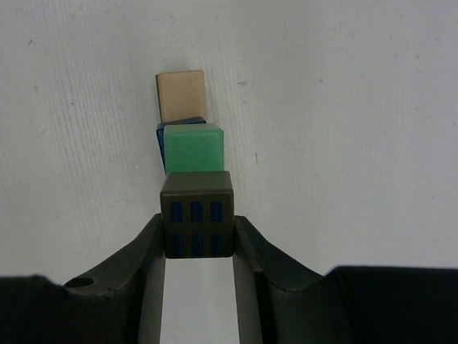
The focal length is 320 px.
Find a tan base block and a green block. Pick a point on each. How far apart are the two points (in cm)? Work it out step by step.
Tan base block: pixel (180, 93), depth ≈ 20.6 cm
Green block: pixel (193, 148), depth ≈ 15.4 cm
Gap across the image ≈ 4.1 cm
Depth gap = 20.6 - 15.4 = 5.2 cm
Total distance = sqrt(gap across the image^2 + depth gap^2) = sqrt(4.1^2 + 5.2^2) = 6.6 cm
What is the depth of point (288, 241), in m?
0.290
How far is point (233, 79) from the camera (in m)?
0.247
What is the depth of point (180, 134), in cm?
15.3
